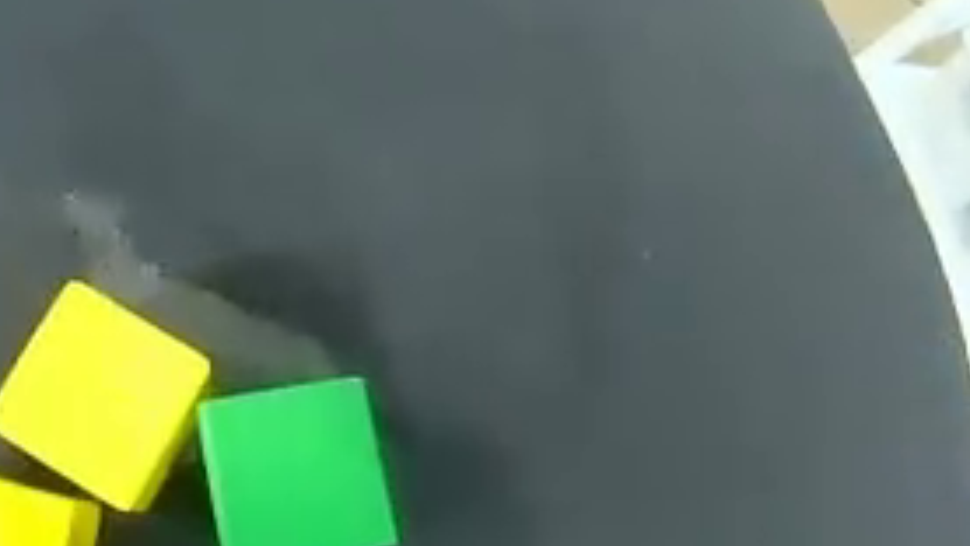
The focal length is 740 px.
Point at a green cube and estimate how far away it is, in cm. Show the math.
Pixel: (295, 474)
Opposite edges: (211, 492), (383, 458)
Apparent span = sqrt((383 - 211)**2 + (492 - 458)**2) = 175 px
Actual span ~ 2.9 cm
Distance from the camera = focal length * actual span / apparent span = 740 * 2.9 / 175 = 12.3 cm
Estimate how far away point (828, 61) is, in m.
0.208
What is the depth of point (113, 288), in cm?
14.3
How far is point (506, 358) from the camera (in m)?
0.160
